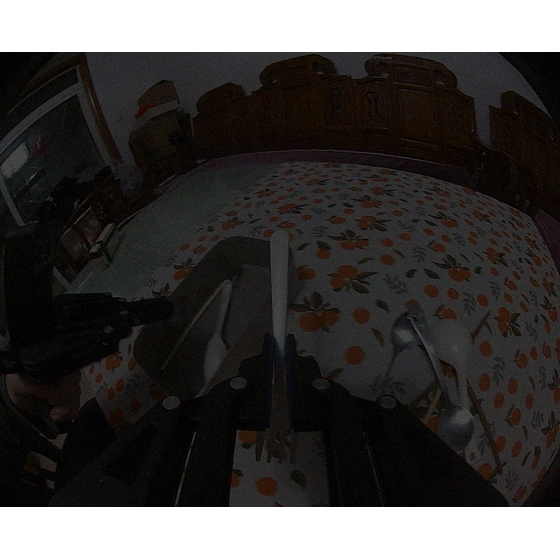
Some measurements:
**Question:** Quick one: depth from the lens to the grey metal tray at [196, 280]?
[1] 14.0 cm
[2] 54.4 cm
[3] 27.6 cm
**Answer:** 3

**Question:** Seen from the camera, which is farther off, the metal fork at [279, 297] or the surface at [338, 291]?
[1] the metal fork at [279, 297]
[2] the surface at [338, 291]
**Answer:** 2

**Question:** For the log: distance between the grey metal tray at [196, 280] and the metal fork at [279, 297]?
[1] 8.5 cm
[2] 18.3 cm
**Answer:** 2

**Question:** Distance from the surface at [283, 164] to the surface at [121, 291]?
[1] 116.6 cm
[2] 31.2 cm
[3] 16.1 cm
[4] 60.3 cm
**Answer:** 4

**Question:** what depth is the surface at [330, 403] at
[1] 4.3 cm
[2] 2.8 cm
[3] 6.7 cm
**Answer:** 3

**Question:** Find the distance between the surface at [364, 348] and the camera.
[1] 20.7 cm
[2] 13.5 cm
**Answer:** 1

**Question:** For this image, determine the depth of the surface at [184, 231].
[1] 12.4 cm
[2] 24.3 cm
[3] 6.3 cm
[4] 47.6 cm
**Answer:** 4

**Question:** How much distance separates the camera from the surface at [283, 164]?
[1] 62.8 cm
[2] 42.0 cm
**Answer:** 1

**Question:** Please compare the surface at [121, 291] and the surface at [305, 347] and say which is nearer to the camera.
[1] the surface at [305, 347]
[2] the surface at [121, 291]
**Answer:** 1

